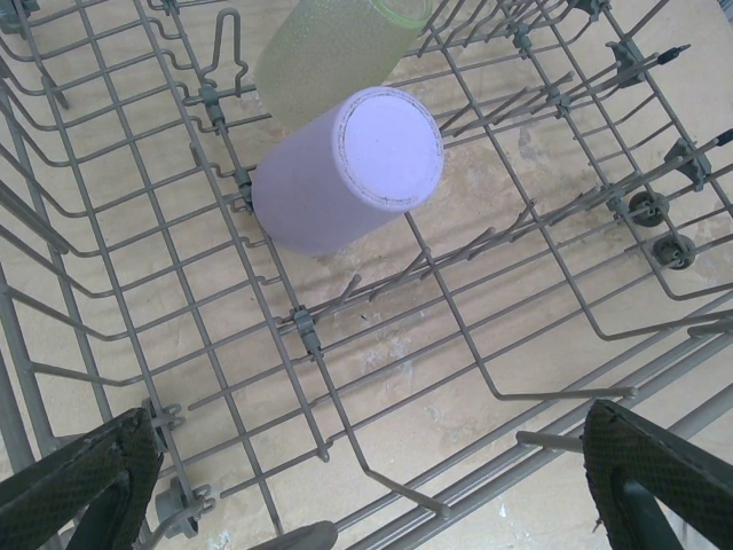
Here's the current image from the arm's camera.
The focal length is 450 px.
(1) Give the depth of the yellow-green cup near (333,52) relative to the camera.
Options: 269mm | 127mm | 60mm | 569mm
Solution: 269mm
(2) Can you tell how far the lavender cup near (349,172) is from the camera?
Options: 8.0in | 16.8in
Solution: 8.0in
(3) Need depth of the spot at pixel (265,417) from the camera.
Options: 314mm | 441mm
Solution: 314mm
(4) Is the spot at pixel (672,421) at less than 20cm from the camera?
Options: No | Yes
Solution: No
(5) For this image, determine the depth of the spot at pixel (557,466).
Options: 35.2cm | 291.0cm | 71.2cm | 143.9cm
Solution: 35.2cm
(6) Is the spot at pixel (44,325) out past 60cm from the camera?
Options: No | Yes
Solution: No
